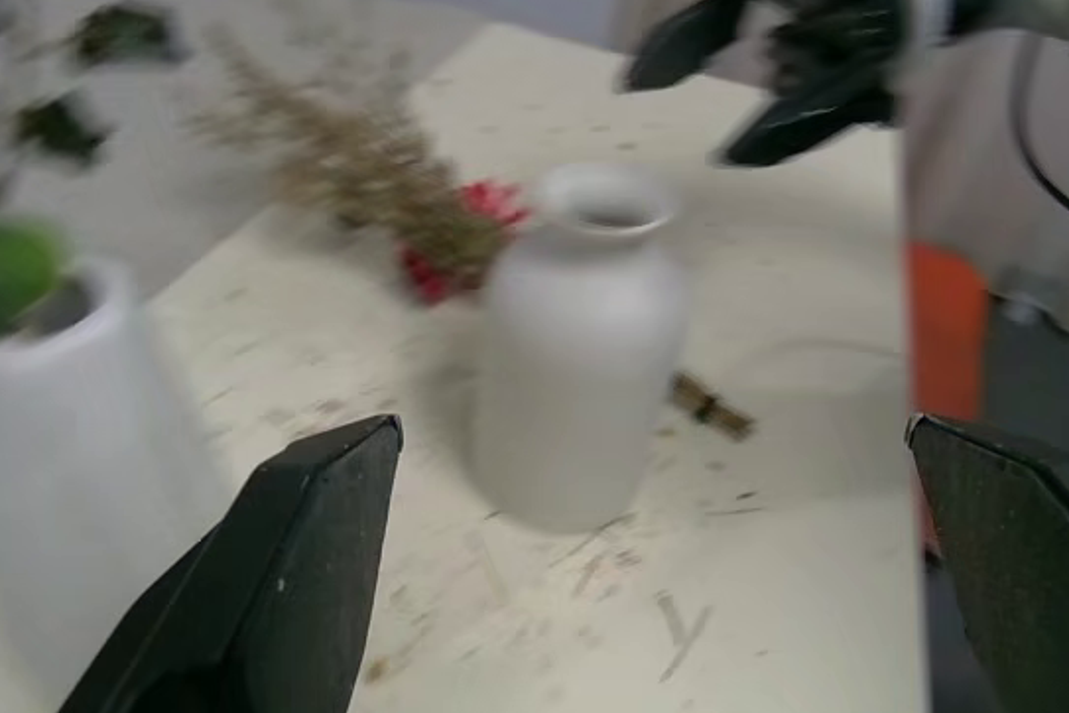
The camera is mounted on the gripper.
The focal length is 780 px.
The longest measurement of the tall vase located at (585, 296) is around 142 mm.
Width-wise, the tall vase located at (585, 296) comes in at 68 mm.
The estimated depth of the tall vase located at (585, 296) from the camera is 249 mm.
